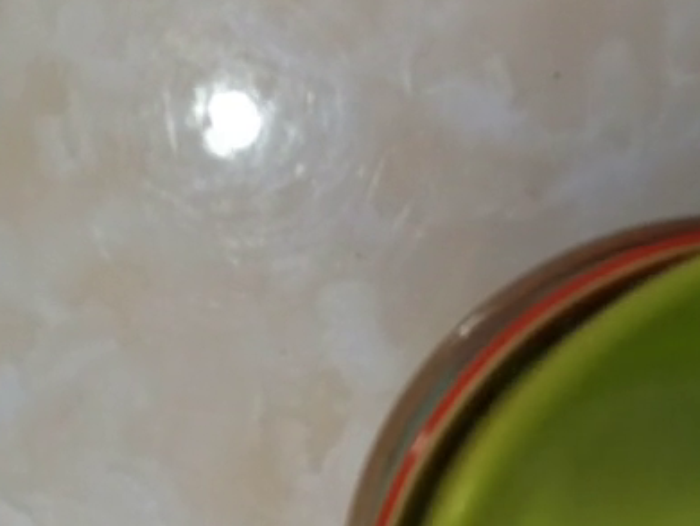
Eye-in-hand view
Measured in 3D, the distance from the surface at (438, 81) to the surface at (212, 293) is 7 centimeters.
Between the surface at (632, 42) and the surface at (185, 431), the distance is 13 centimeters.
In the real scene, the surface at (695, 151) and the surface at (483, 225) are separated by 5 centimeters, point to point.
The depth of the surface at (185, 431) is 20 centimeters.
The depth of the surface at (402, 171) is 20 centimeters.
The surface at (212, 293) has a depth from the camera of 20 centimeters.
